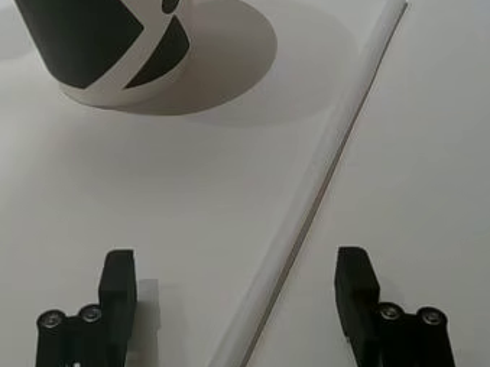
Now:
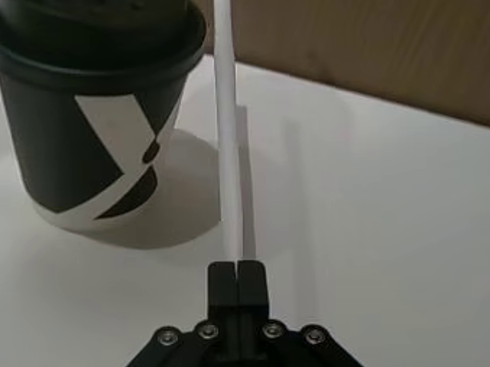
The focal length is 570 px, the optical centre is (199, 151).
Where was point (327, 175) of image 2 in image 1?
[380, 13]
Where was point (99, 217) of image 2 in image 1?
[128, 86]
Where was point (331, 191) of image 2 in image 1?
[387, 29]
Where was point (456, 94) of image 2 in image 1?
out of view
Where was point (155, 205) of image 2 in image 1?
[191, 69]
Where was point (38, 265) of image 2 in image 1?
[73, 144]
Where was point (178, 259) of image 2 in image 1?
[221, 118]
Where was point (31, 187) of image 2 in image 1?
[51, 64]
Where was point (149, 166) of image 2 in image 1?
[173, 18]
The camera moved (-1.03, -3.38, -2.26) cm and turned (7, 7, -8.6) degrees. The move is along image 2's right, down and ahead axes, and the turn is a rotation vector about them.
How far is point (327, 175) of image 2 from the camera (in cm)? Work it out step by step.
In image 1: (380, 13)
Lens distortion: small
Without the rotation = (380, 13) rotated by (-7, -7, 8.6) degrees = (316, 110)
Parallax in y = 110 - 175 = -65 px
Pixels from centre = 110 - 151 = -41 px
Depth = (focal length * move down - pixels from centre * move ahead) / parallax = (570 * (-3.38) - (-41) * (-2.26)) / (-65) = (-1926.6 - 92.66) / (-65) = -2019.26 / (-65) = 31.1 cm
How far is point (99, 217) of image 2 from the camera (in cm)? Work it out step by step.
In image 1: (128, 86)
Lens distortion: small
Without the rotation = (128, 86) rotated by (-7, -7, 8.6) degrees = (62, 140)
Parallax in y = 140 - 217 = -77 px
Pixels from centre = 140 - 151 = -11 px
Depth = (focal length * move down - pixels from centre * move ahead) / parallax = (570 * (-3.38) - (-11) * (-2.26)) / (-77) = (-1926.6 - 24.86) / (-77) = -1951.46 / (-77) = 25.3 cm
